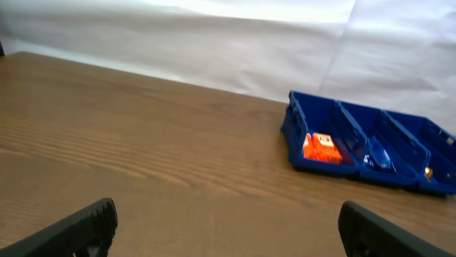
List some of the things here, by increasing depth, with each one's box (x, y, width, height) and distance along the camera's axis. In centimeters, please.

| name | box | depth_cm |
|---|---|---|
| blue plastic bin | [342, 103, 88, 84] | 38.3 |
| orange snack packet | [312, 133, 31, 30] | 38.9 |
| blue snack packet | [363, 136, 33, 37] | 39.3 |
| orange snack packet | [303, 133, 15, 27] | 39.5 |
| gold wrapped object | [425, 166, 8, 15] | 41.8 |
| blue plastic bin | [388, 111, 68, 83] | 42.1 |
| blue plastic bin | [281, 91, 86, 85] | 48.4 |

